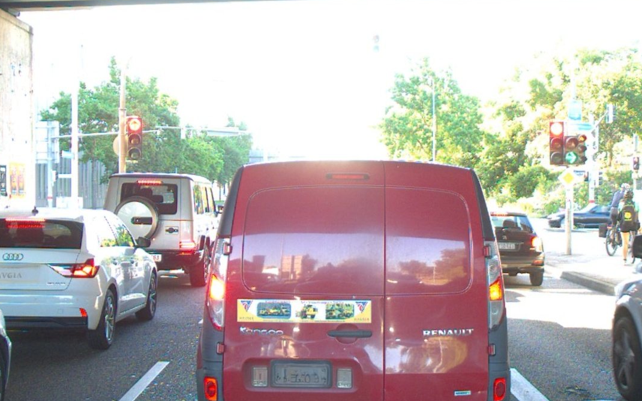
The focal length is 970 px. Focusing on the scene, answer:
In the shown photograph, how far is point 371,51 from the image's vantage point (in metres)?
26.2

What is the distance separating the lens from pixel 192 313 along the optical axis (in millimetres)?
13672

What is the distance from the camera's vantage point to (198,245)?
1723cm

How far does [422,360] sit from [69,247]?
5744mm

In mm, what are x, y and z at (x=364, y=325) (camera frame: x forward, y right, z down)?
(5042, 228, 622)

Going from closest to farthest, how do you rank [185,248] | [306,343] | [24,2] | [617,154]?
[306,343] < [185,248] < [24,2] < [617,154]

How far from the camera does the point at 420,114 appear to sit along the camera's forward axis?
2952 inches

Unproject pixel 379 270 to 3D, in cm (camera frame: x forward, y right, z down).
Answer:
(504, 31, 35)

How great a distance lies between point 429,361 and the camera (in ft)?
16.6

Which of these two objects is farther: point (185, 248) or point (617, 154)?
point (617, 154)

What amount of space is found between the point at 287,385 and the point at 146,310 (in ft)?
25.9

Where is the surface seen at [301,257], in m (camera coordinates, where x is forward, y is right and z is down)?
(5.08, -0.10, 0.29)

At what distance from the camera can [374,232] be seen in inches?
201

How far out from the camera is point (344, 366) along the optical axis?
198 inches

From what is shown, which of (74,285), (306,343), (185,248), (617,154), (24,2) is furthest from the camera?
(617,154)

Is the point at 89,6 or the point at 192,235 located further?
the point at 89,6

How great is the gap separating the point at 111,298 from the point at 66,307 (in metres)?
0.56

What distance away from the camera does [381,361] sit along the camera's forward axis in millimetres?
5045

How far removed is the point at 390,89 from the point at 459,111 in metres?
6.49

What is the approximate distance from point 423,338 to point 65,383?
426 cm

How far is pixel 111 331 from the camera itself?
402 inches

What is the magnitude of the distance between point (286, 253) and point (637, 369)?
158 inches

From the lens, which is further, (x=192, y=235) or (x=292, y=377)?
(x=192, y=235)
